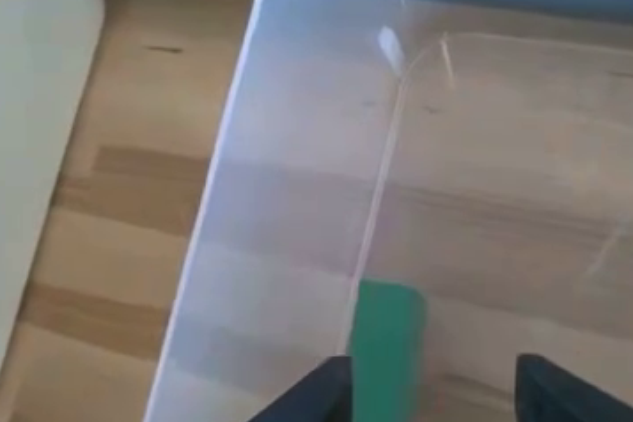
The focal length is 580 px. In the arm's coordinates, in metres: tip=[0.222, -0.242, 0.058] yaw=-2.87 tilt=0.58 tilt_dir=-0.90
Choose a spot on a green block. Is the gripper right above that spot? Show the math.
Green block: pixel (387, 328)
Going straight down, the gripper lands at: (476, 378)
Offset right in the picture ≈ -0.021 m
Offset up in the picture ≈ 0.013 m
Picture right, in the arm's axes = (cos(yaw), sin(yaw)) = (cos(-2.87), sin(-2.87)) = (-0.963, -0.268)
Picture up, in the arm's axes = (-sin(yaw), cos(yaw)) = (0.268, -0.963)
Move = offset right · picture right + offset up · picture up = -0.021 · (-0.963, -0.268) + 0.013 · (0.268, -0.963) = (0.024, -0.007) m
Goal = tip + move = (0.222, -0.242) + (0.024, -0.007) = (0.246, -0.249) m
Length of the move = √(0.024² + (-0.007)²) = 0.025 m
Lined up (within 0.02 m)? 0.025 ≥ 0.02, so no
